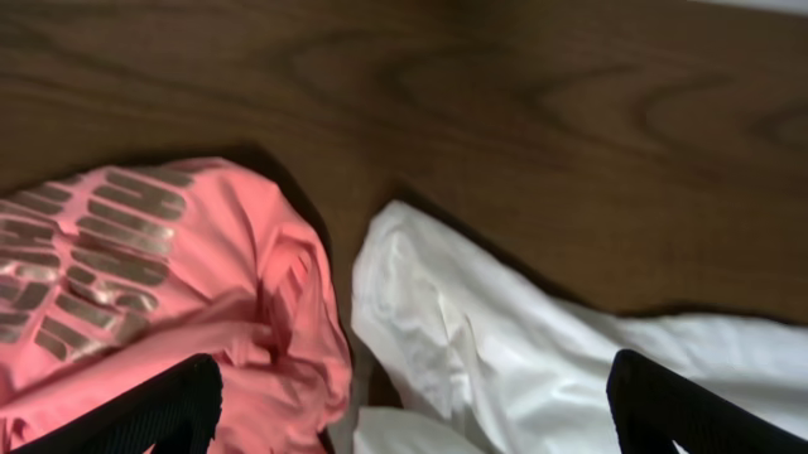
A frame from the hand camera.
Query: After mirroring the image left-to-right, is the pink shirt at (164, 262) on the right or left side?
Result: Right.
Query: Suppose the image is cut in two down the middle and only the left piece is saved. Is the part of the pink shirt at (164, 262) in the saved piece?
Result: Yes.
